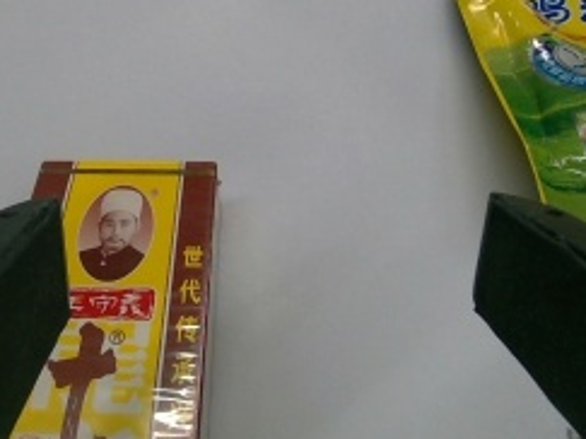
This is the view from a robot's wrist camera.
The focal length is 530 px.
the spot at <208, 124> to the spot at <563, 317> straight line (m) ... 0.15
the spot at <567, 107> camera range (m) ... 0.19
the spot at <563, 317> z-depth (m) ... 0.08
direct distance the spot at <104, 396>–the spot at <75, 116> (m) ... 0.13
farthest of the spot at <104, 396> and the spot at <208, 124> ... spot at <208, 124>
